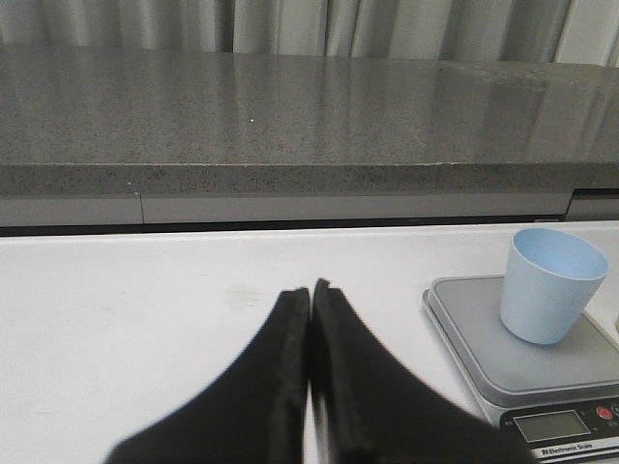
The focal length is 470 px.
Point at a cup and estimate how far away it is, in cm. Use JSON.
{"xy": [532, 297], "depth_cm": 38.8}
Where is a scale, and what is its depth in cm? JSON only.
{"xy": [551, 395], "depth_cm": 37.5}
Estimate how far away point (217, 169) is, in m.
0.565
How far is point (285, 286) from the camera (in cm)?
52.4
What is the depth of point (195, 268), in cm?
54.2
